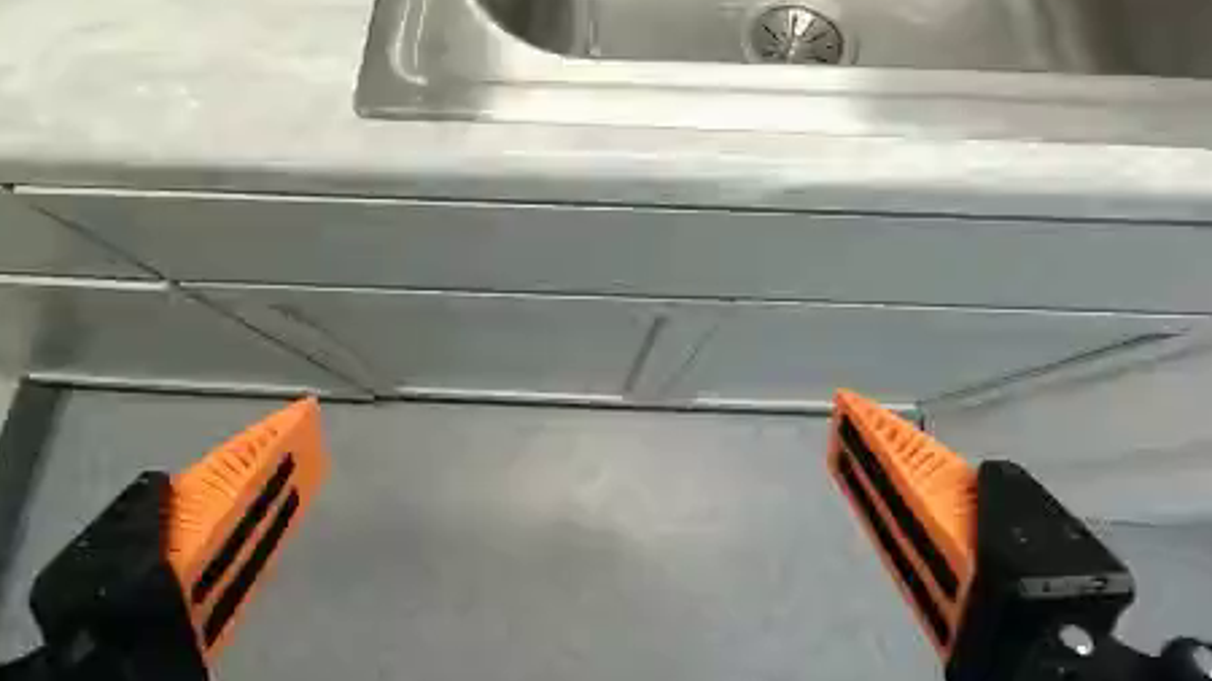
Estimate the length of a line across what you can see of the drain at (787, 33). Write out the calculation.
True span: about 9.0 cm
Edges: (747, 33), (841, 33)
Span in the image = 841 - 747 = 94 px
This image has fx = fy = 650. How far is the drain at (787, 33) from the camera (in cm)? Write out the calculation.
Depth = focal length * true span / span in the image = 650 * 9.0 / 94 = 62.2 cm
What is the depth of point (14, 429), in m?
1.039
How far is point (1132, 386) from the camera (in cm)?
72.3
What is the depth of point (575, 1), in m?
0.621
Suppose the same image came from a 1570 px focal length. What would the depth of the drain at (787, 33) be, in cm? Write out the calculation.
Depth = focal length * true span / span in the image = 1570 * 9.0 / 94 = 150.3 cm
